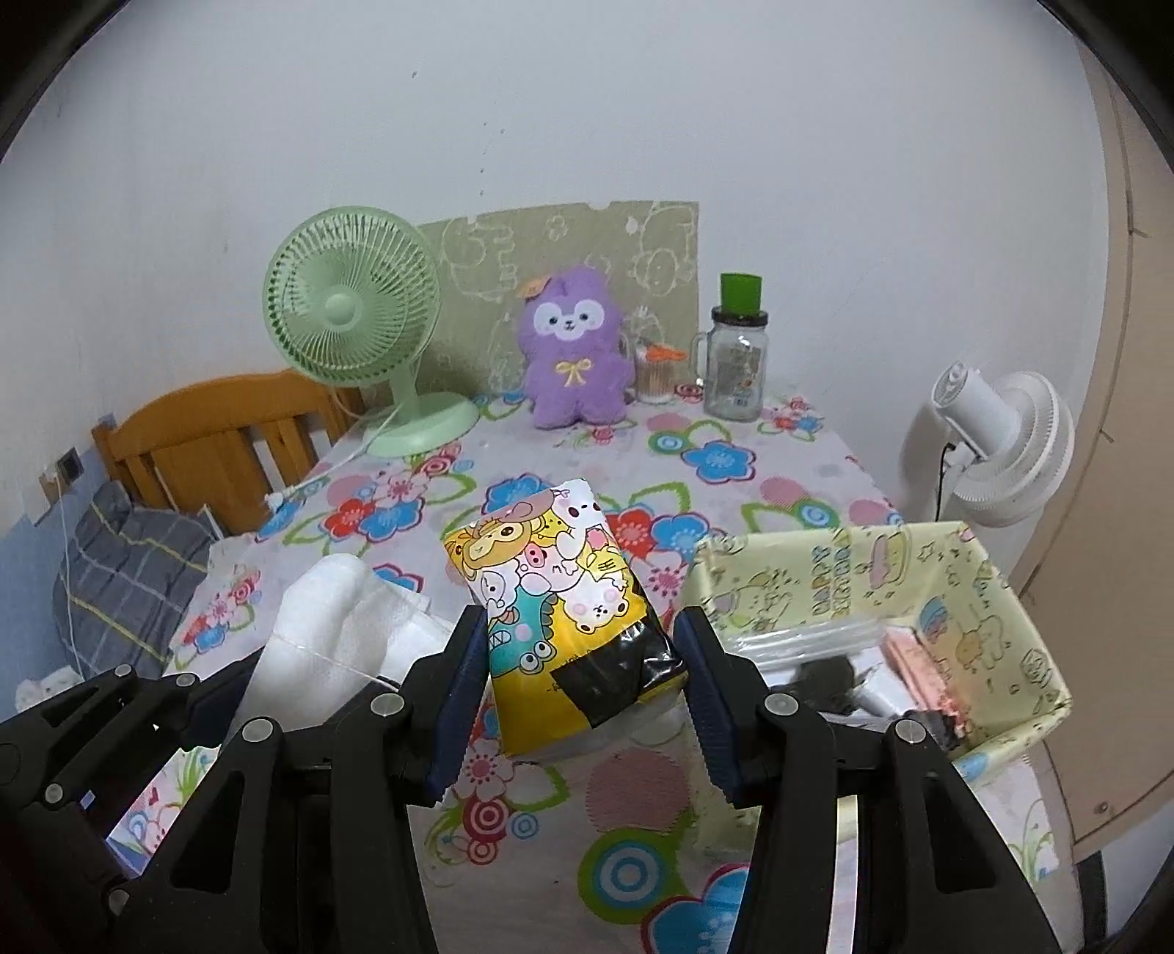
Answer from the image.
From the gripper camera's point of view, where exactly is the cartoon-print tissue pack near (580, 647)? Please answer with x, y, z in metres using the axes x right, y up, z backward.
-0.001, -0.036, -0.110
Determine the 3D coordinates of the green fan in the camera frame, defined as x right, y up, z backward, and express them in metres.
-0.240, 0.229, -0.386
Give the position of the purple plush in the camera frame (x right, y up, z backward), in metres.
-0.018, 0.218, -0.541
